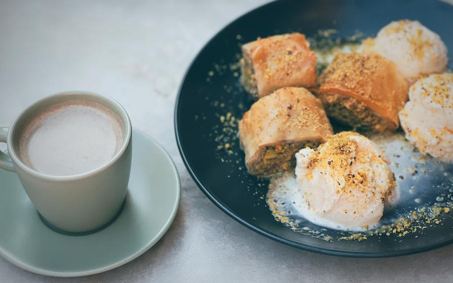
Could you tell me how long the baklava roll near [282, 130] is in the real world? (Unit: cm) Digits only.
5.6
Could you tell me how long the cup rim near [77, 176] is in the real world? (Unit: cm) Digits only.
6.3
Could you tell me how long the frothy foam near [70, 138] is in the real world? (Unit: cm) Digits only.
5.6
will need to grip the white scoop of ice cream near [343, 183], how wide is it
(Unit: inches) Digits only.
2.1
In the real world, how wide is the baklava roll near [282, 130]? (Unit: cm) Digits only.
3.8
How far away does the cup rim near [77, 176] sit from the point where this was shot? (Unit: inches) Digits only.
14.3
